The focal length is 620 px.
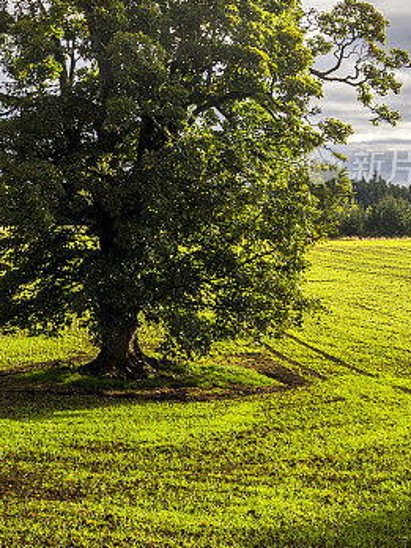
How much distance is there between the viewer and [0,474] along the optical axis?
548 inches

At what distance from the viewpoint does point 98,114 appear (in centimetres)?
1842

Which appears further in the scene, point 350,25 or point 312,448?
point 350,25

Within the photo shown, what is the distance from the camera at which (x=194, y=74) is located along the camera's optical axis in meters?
20.0

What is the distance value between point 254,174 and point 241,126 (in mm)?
1607

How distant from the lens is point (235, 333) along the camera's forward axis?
2118 centimetres

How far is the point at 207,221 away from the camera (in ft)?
65.7

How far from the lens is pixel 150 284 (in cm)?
2030

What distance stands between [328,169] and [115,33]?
9263mm

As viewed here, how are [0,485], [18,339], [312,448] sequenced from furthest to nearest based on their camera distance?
[18,339] > [312,448] > [0,485]

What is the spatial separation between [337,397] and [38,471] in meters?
11.1

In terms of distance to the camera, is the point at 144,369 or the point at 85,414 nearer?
the point at 85,414

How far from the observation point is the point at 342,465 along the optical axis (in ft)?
51.4

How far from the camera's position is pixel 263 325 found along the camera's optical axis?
2180cm

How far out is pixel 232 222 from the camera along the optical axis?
69.0 feet

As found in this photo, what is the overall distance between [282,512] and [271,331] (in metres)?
10.1

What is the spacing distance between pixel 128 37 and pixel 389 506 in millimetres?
12476

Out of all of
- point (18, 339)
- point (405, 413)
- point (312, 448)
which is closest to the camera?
point (312, 448)

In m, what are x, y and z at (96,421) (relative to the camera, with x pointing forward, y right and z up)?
(17.96, -3.13, -4.01)

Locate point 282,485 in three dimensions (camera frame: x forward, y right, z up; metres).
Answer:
(14.07, 1.46, -4.21)

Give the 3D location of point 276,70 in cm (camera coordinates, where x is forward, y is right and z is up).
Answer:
(2005, 233, 677)

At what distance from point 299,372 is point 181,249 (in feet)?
24.8

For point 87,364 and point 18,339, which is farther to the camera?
point 18,339
